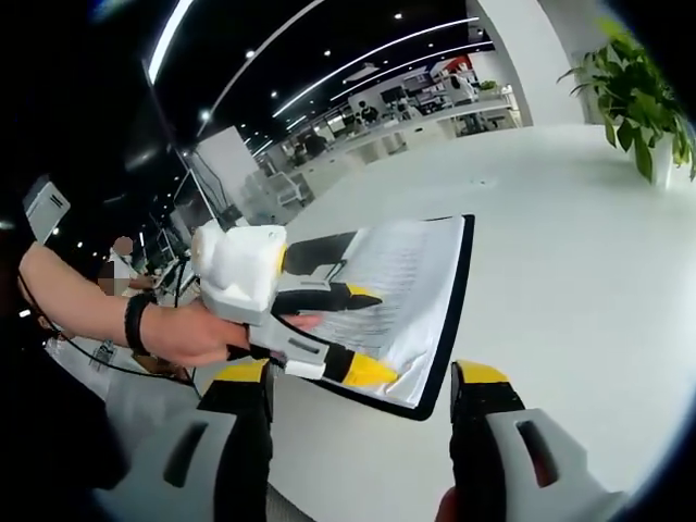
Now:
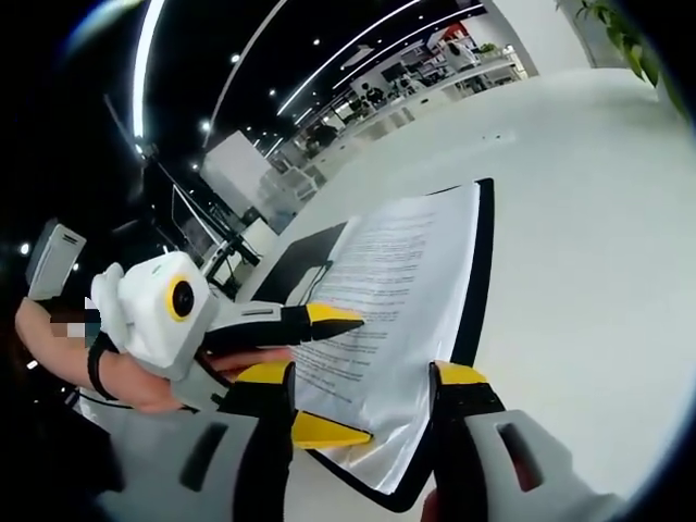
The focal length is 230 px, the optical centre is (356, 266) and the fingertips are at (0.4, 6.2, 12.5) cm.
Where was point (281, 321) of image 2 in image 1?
[330, 291]
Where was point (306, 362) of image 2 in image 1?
[333, 328]
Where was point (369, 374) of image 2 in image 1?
[390, 332]
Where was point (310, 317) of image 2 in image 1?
[350, 291]
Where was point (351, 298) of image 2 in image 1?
[369, 285]
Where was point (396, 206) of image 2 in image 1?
[397, 225]
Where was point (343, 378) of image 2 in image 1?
[370, 335]
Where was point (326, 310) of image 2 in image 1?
[360, 288]
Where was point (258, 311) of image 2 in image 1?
[313, 282]
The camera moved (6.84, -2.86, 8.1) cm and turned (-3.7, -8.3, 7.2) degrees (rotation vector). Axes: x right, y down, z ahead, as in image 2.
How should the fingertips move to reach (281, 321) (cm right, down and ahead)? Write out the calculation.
In image 1: (330, 291)
Lens distortion: small
Without the rotation = (330, 291) rotated by (3.7, 8.3, -7.2) degrees = (366, 277)
Disparity in x = 366 - 281 = 85 px
Pixels from centre = 366 - 356 = 10 px
Depth = (focal length · move right - pixels from centre · move ahead) / disparity = (230 · 6.84 - 10 · 8.1) / 85 = (1573.2 - 81) / 85 = 1492.2 / 85 = 17.6 cm
Right of the camera ≈ -6.1 cm
Down from the camera ≈ 4.5 cm
From the fingertips = (right, down, depth) - fingertips = (-6.1, 4.5, 17.6) - (0.4, 6.2, 12.5) = (-6.5, -1.7, 5.1) cm
Is that point where the fingertips would close? no
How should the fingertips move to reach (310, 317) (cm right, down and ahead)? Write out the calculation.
In image 1: (350, 291)
Lens distortion: small
Without the rotation = (350, 291) rotated by (3.7, 8.3, -7.2) degrees = (386, 275)
Disparity in x = 386 - 310 = 76 px
Pixels from centre = 386 - 356 = 30 px
Depth = (focal length · move right - pixels from centre · move ahead) / disparity = (230 · 6.84 - 30 · 8.1) / 76 = (1573.2 - 243) / 76 = 1330.2 / 76 = 17.5 cm
Right of the camera ≈ -3.6 cm
Down from the camera ≈ 4.0 cm
From the fingertips = (right, down, depth) - fingertips = (-3.6, 4.0, 17.5) - (0.4, 6.2, 12.5) = (-4.0, -2.2, 5.0) cm
Is that point where the fingertips would close? no
